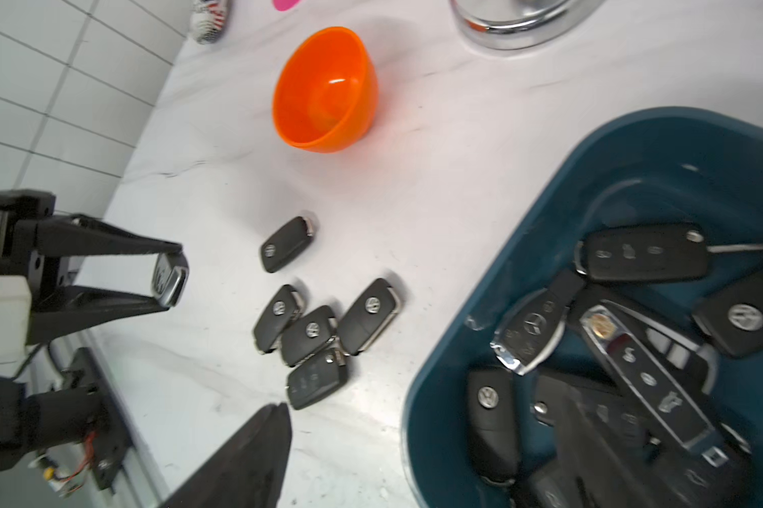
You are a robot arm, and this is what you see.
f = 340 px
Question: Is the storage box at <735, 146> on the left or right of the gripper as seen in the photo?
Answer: Right.

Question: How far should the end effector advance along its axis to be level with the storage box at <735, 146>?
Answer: Roughly 10.5 centimetres.

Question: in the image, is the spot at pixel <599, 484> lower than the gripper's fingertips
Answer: Yes.

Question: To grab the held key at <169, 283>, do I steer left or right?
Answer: Left.

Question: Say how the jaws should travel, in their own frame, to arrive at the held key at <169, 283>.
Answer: 19.3 centimetres left, 6.4 centimetres down and 15.2 centimetres forward.

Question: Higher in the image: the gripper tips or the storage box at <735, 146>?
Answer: The storage box at <735, 146>.

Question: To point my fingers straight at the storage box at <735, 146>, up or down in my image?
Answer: Up.

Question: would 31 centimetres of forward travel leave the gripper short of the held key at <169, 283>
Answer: No.

